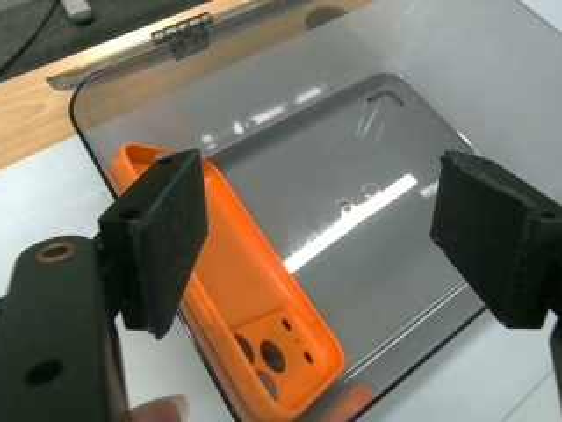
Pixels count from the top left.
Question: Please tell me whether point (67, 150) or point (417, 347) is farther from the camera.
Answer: That would be point (67, 150).

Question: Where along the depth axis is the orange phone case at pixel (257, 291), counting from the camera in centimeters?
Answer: 21.1 centimetres, roughly.

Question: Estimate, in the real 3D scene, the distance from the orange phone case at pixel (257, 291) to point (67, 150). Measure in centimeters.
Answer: Around 16.8 centimetres.

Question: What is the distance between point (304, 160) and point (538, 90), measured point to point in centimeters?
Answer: That's roughly 14.7 centimetres.

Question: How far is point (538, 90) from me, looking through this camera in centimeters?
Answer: 21.4 centimetres or so.

